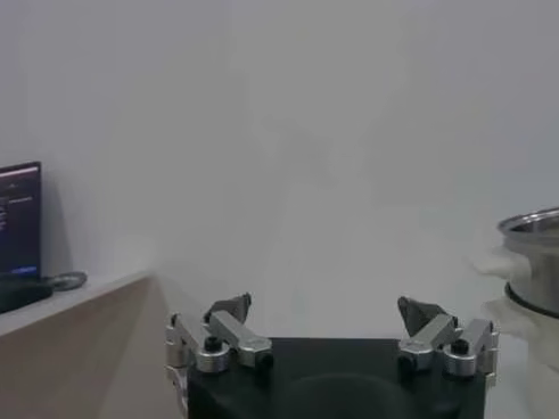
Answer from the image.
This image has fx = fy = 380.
1. does the point at <194, 203> sit further than 100 cm away from the lens
(Y/N)
N.
2. For this image, determine the depth of the point at <164, 115>. I need it in centimeters. Roughly is fine.
79 cm.
3. Let me know the depth of the point at <407, 99>. I need it in centimeters. Roughly is fine.
68 cm.
4. Camera distance of the point at <257, 232>? I need it in centimeters. Roughly is fine.
75 cm.
5. Has the point at <240, 153> got more than 50 cm of space between it and the camera? (Y/N)
Y.
